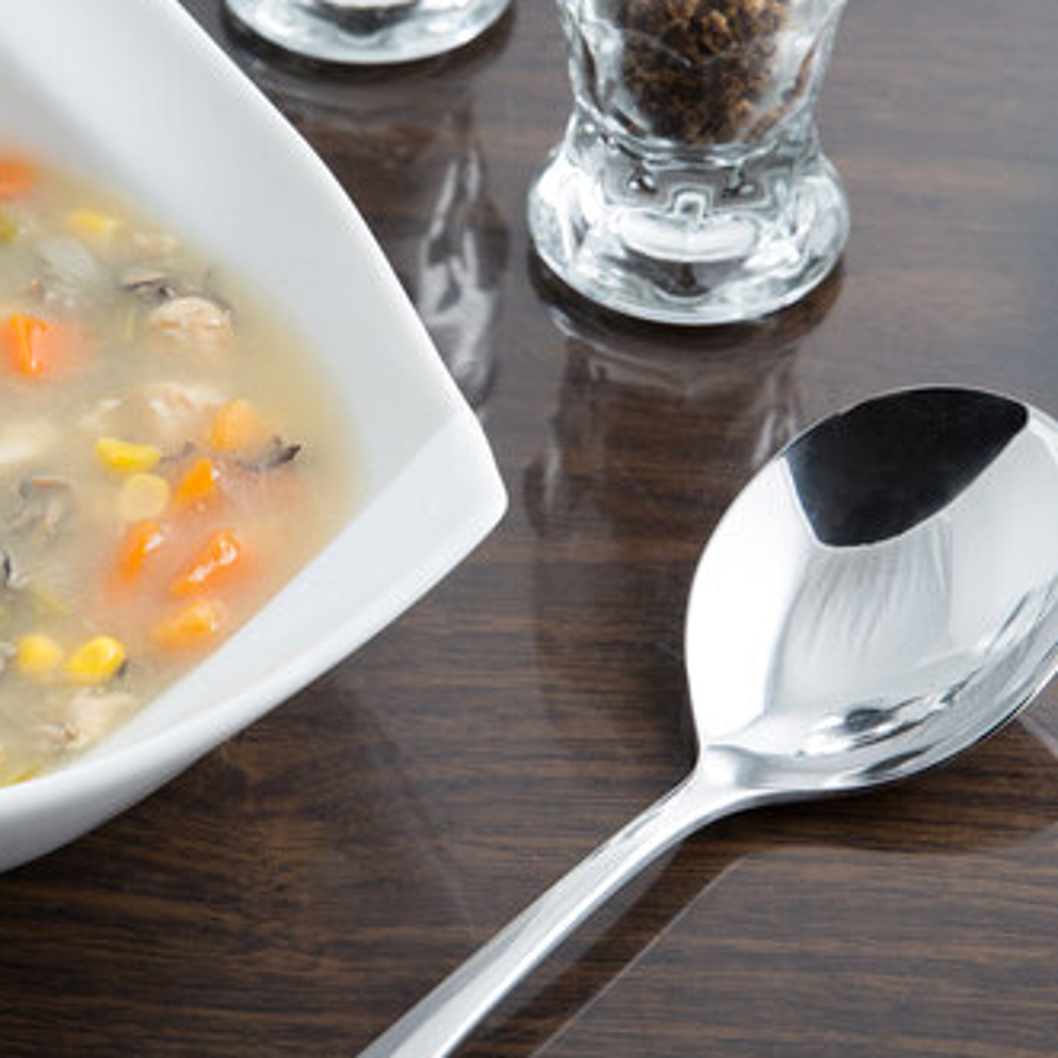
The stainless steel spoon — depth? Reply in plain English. 41.7 cm or so.
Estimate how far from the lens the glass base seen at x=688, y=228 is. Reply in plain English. Close to 47.1 cm.
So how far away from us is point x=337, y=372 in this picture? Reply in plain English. Somewhere near 42.5 cm.
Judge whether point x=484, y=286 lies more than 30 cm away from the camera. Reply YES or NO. YES
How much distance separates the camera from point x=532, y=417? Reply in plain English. About 46.1 cm.
